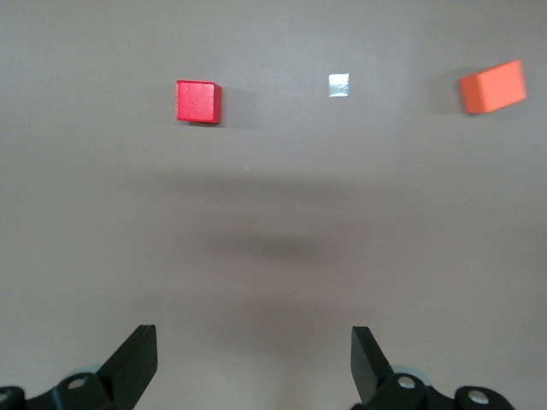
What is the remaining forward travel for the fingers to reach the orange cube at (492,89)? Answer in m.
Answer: About 0.265 m along the axis.
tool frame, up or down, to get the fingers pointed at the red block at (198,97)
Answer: For pointing at the red block at (198,97), the required vertical shift in the gripper frame is up.
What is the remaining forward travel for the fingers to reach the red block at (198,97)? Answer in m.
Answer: About 0.276 m along the axis.
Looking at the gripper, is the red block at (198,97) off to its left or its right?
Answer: From what I can see, left.
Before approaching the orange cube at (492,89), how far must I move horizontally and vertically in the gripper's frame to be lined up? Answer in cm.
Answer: Shift 28.1 cm to the right and 18.9 cm up.
